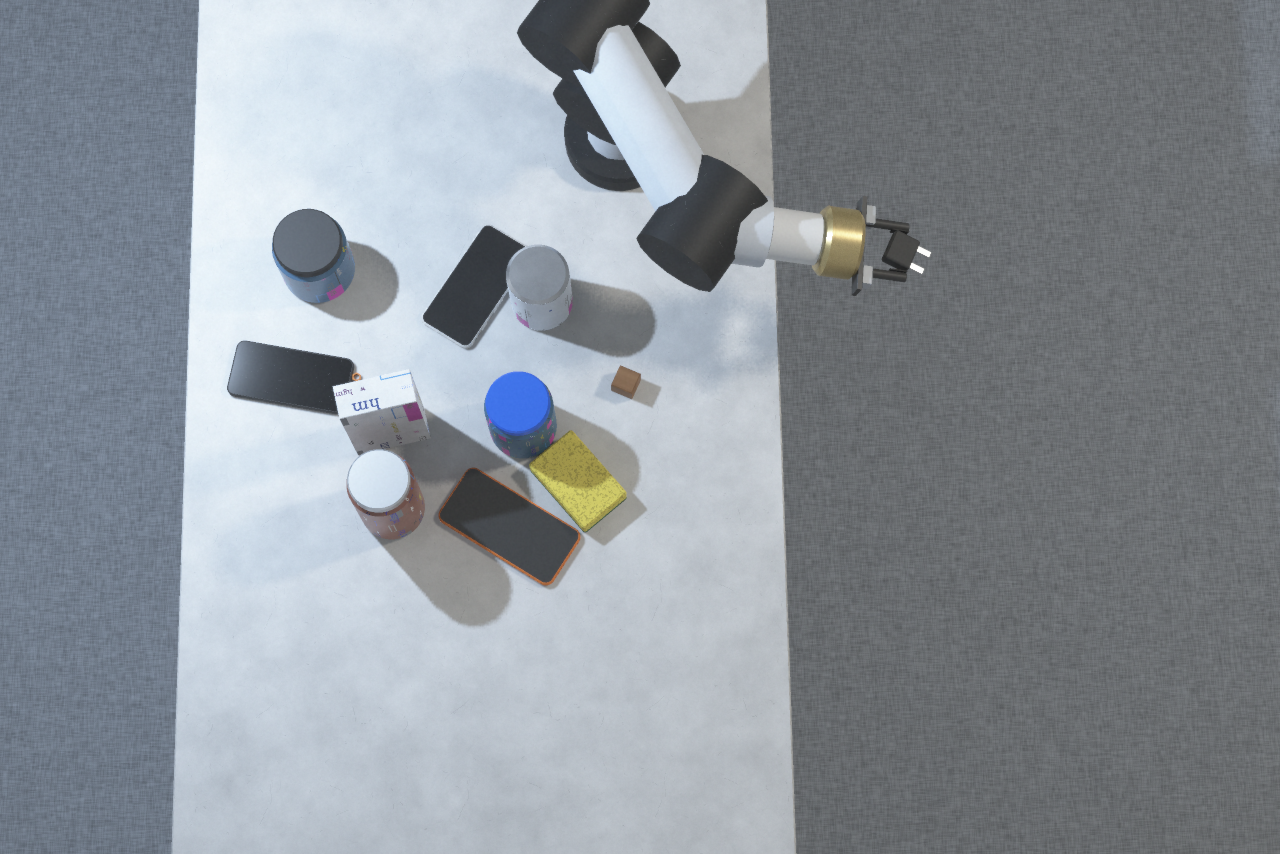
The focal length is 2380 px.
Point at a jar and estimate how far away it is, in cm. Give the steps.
Position in the image: (520, 414)
Opposite edges: (487, 421), (553, 408)
Apparent span = √((553 − 487)² + (421 − 408)²) = 67 px
True span ≈ 7.7 cm
Depth = focal length × true span / apparent span = 2380 × 7.7 / 67 = 273.5 cm
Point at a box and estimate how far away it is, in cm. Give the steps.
Position in the image: (382, 411)
Opposite edges: (341, 421), (422, 403)
Apparent span = √((422 − 341)² + (421 − 403)²) = 83 px
True span ≈ 9.3 cm
Depth = focal length × true span / apparent span = 2380 × 9.3 / 83 = 266.7 cm
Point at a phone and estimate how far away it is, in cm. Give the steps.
Position in the image: (473, 288)
Opposite edges: (443, 336), (509, 236)
Apparent span = √((509 − 443)² + (336 − 236)²) = 120 px
True span ≈ 14.8 cm
Depth = focal length × true span / apparent span = 2380 × 14.8 / 120 = 293.5 cm
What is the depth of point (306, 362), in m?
2.847
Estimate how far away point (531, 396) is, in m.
2.724
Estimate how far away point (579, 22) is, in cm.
258.1
